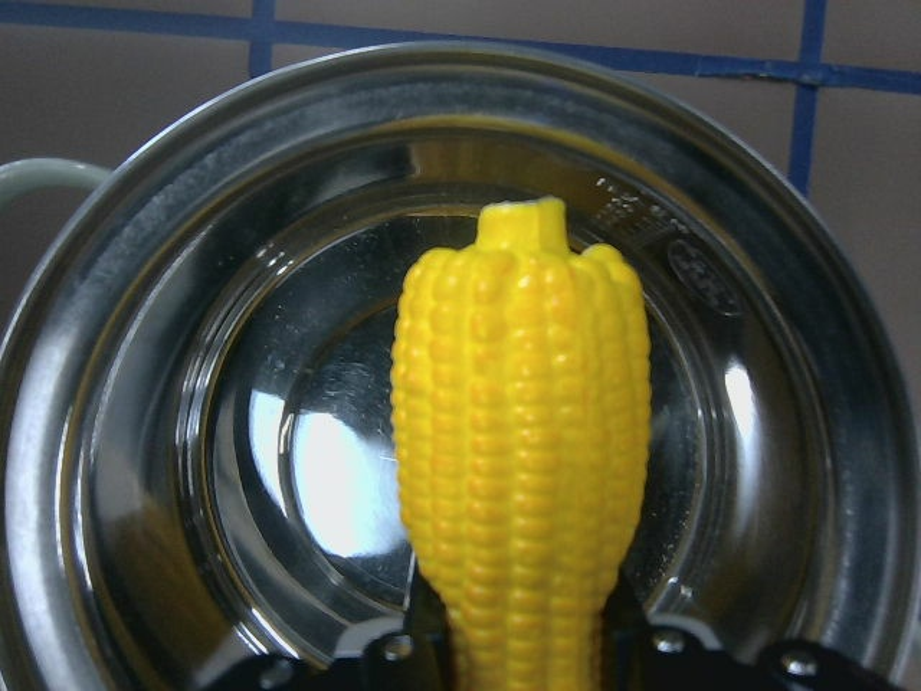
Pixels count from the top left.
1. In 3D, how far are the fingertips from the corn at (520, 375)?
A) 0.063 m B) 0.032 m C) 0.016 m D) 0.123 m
A
